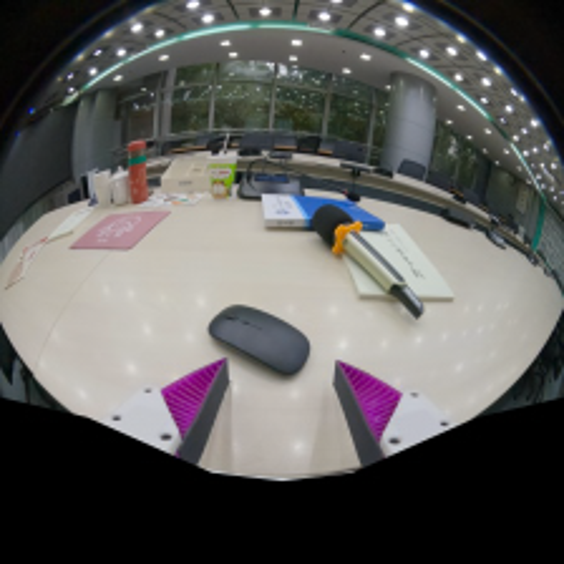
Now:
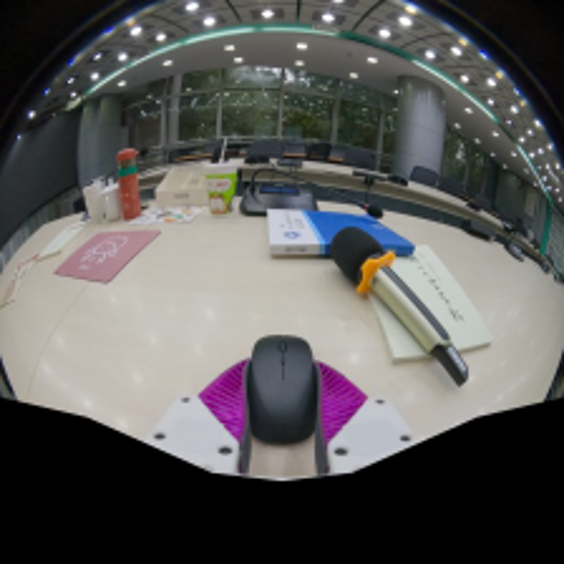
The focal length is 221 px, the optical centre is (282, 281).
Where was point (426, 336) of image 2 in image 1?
[385, 278]
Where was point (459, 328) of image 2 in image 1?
[419, 282]
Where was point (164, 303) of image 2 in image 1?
[183, 259]
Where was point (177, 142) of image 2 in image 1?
[169, 134]
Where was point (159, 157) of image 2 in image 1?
[152, 149]
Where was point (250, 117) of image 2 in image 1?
[242, 109]
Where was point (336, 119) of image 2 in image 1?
[327, 112]
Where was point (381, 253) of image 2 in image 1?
[350, 222]
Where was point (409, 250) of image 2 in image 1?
[379, 226]
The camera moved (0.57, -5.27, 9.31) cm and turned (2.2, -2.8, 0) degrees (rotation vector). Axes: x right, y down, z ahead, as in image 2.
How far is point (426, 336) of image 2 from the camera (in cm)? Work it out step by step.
Same point in image 1: (385, 278)
Lens distortion: too large to triangulate
Depth ≈ 20.0 cm
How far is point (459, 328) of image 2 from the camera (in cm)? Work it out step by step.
Same point in image 1: (419, 282)
Lens distortion: too large to triangulate
Depth ≈ 23.5 cm
